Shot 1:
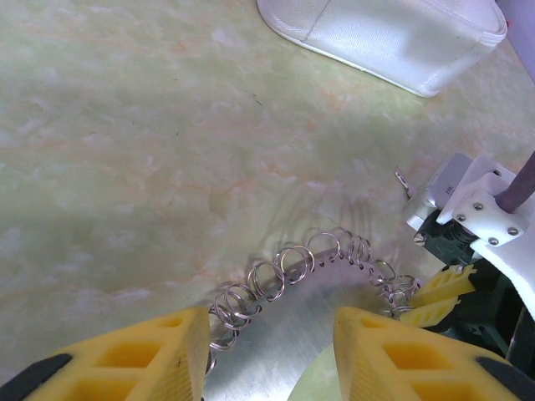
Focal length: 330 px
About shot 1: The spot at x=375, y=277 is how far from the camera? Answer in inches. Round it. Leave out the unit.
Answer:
10
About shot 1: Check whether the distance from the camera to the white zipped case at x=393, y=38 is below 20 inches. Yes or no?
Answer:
yes
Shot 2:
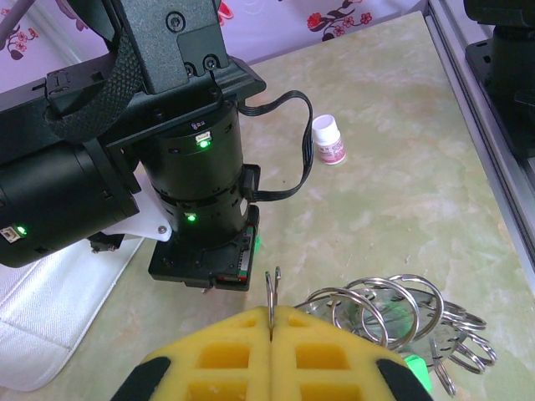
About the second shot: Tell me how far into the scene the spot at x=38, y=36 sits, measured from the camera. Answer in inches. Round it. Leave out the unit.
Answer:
27
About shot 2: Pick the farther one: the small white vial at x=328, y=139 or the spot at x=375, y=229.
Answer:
small white vial at x=328, y=139
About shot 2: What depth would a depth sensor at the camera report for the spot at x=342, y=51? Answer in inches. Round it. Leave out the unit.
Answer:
21
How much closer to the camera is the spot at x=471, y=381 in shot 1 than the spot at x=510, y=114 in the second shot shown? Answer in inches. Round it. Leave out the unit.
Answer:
10
